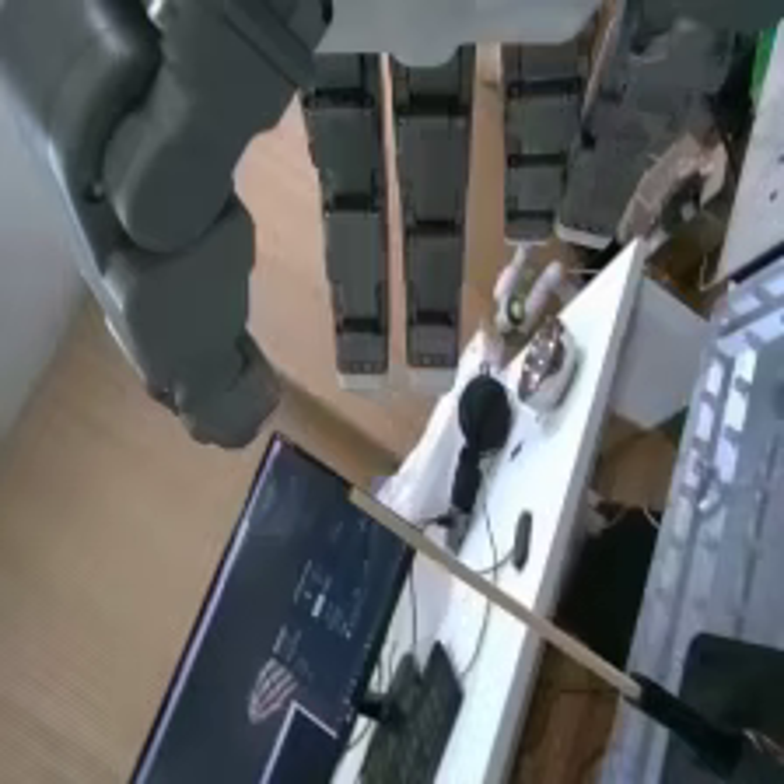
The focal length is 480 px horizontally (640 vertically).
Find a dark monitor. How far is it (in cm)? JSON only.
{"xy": [278, 659], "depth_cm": 88.1}
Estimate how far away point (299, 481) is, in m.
0.930
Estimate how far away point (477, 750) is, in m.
0.559
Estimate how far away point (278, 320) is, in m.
2.655
